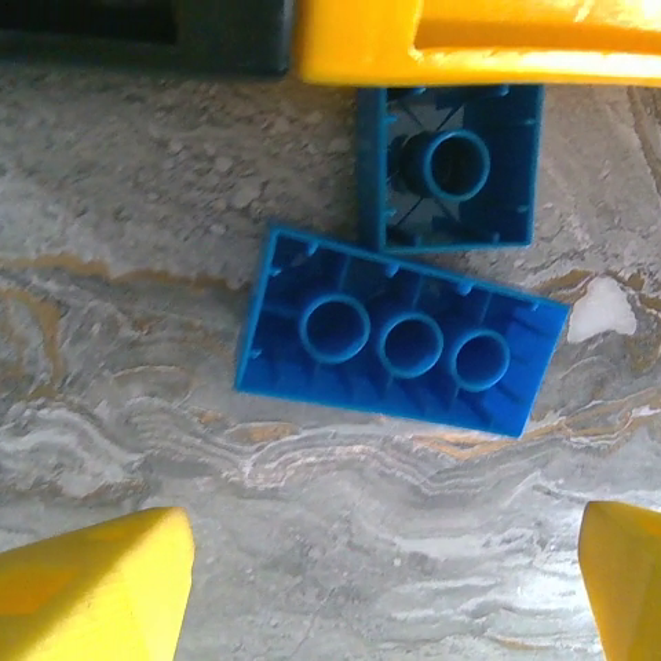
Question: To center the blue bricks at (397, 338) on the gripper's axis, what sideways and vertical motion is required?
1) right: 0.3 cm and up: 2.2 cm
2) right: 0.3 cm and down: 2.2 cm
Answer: 1)

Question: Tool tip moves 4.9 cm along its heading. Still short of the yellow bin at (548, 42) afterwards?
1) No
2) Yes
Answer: 1)

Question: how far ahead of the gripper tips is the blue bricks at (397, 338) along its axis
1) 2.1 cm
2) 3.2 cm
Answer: 2)

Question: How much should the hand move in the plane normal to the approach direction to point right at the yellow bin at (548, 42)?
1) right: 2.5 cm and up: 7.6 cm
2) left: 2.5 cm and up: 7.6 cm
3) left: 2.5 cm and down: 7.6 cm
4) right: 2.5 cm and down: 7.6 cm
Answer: 1)

